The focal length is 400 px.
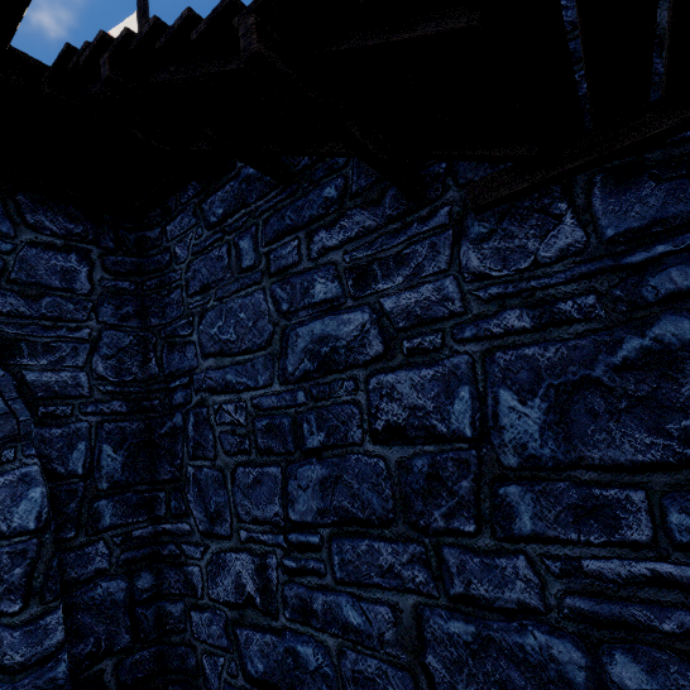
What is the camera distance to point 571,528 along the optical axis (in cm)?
242

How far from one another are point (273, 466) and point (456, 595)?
1.90 m

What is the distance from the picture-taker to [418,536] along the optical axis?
2.96 meters

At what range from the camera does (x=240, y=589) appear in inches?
157

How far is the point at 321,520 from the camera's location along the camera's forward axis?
11.4 feet

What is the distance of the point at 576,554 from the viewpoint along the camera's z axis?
2.40 m

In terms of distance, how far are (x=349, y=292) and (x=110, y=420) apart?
3.37 metres

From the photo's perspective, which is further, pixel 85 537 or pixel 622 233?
pixel 85 537

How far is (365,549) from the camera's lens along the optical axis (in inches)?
126

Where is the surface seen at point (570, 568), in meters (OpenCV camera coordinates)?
(1.33, 1.33, 2.41)

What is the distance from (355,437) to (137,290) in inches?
147

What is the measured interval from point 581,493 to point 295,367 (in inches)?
95.2

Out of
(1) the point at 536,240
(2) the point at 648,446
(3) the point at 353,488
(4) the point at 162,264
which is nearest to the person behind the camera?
(2) the point at 648,446

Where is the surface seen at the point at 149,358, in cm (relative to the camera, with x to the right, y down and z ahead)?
(-252, 18, 511)

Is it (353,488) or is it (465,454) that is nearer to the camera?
(465,454)

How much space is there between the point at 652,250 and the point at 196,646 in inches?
216

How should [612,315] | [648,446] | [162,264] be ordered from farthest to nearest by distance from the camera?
[162,264] > [612,315] > [648,446]

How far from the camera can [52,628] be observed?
11.9 ft

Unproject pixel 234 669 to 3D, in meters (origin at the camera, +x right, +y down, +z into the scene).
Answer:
(-1.12, 3.28, 3.95)

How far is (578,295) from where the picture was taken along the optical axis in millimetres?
2513

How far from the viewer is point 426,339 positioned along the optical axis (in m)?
3.05

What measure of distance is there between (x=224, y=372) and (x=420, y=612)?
2.90 metres

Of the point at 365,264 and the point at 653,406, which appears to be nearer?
the point at 653,406
